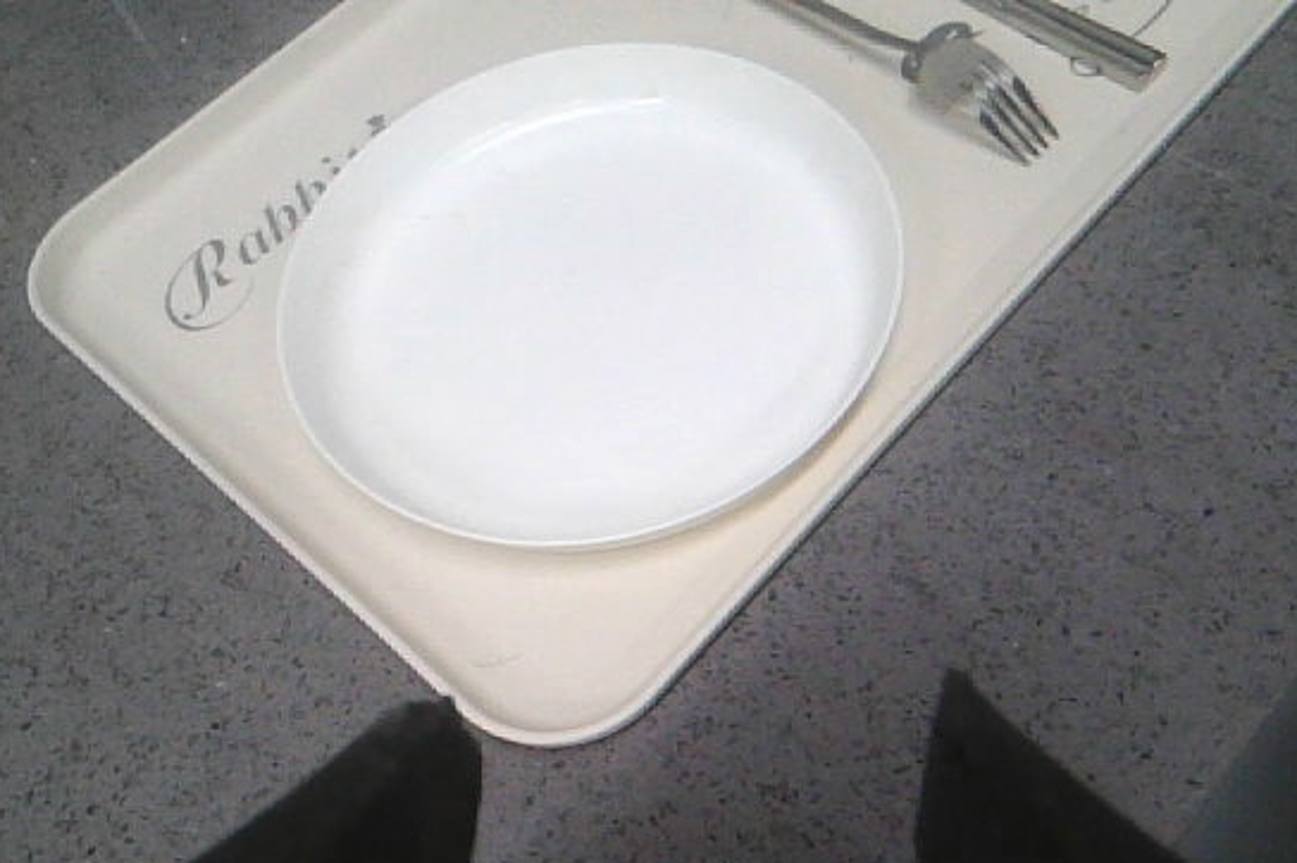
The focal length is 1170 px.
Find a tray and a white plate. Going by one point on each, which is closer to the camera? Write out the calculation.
Tray: at (549, 644), depth ≈ 30.9 cm
White plate: at (582, 303), depth ≈ 35.9 cm
Compare the depths: 30.9 < 35.9
Closer to the camera: tray
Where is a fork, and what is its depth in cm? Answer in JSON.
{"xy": [959, 72], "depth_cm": 37.9}
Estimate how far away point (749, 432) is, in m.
0.329
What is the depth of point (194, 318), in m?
0.379
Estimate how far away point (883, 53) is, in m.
0.399
